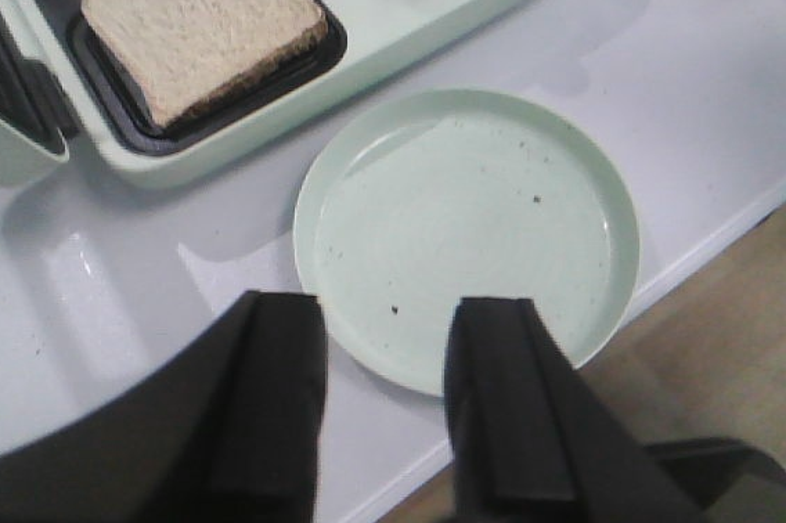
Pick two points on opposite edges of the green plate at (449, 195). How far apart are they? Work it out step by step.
True span ≈ 18.5 cm
Edge pixels: (298, 272), (631, 202)
Span in the image = √((631 - 298)² + (272 - 202)²) = 340 px
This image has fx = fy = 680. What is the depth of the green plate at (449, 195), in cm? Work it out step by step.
Depth = focal length × true span / span in the image = 680 × 18.5 / 340 = 37.0 cm
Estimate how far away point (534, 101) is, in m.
0.405
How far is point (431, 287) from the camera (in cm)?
37.2
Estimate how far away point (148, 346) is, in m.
0.366
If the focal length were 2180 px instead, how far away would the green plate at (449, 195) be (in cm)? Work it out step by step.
Depth = focal length × true span / span in the image = 2180 × 18.5 / 340 = 118.6 cm
